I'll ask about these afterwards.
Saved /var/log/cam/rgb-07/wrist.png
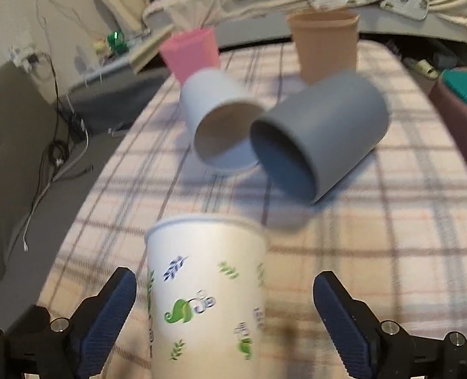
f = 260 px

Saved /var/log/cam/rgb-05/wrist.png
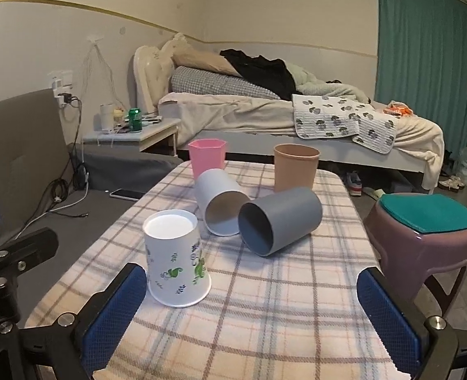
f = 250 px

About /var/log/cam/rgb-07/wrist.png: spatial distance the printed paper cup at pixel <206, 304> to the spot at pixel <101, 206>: 206 mm
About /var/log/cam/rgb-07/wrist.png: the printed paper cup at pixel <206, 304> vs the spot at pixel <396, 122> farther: the spot at pixel <396, 122>
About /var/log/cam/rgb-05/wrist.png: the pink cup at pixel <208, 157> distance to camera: 442 mm
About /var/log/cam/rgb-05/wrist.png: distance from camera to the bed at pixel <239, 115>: 1520 mm
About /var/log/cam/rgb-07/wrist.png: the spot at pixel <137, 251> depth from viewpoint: 205 mm
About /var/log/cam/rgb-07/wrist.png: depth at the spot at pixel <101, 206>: 259 mm
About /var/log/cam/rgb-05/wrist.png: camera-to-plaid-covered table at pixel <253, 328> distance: 214 mm
